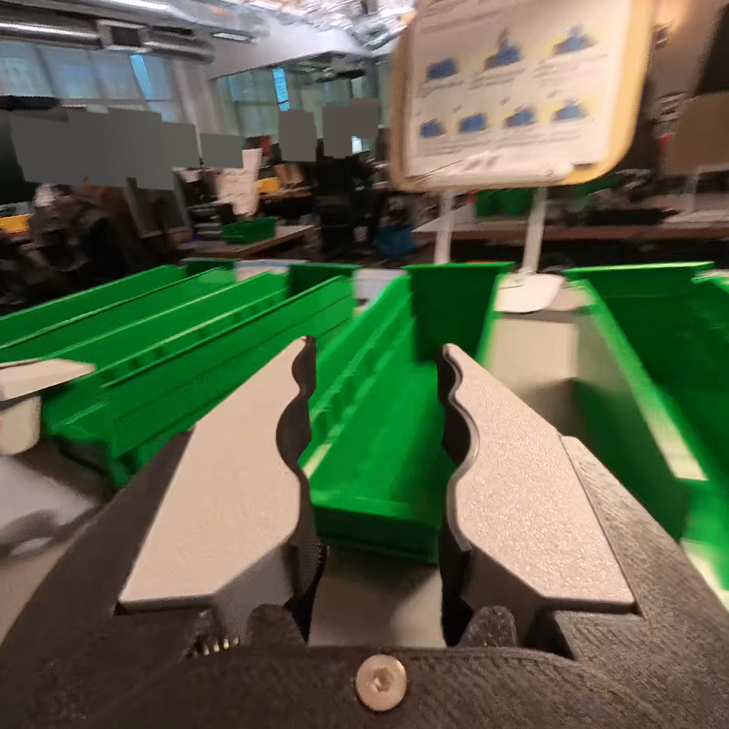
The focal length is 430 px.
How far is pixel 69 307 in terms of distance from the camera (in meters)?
0.501

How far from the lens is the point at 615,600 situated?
0.198 feet

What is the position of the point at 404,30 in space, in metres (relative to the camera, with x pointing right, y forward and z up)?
(0.060, 0.661, 0.484)

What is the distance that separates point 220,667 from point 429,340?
17.09 inches

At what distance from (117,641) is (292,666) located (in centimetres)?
2.5

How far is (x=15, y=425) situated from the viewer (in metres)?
0.306

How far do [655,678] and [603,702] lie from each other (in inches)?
0.45

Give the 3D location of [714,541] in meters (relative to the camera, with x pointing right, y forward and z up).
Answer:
(0.199, 0.232, -0.102)

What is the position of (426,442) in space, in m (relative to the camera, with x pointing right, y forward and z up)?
(0.051, 0.347, -0.066)

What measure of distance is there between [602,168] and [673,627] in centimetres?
63.2

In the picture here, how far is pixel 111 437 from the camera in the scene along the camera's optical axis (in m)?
0.290

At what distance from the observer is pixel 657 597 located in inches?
2.39

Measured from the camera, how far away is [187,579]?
0.211 ft

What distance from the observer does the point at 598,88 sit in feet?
1.763

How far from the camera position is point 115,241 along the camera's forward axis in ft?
7.041

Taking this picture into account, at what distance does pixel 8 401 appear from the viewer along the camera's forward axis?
0.303m
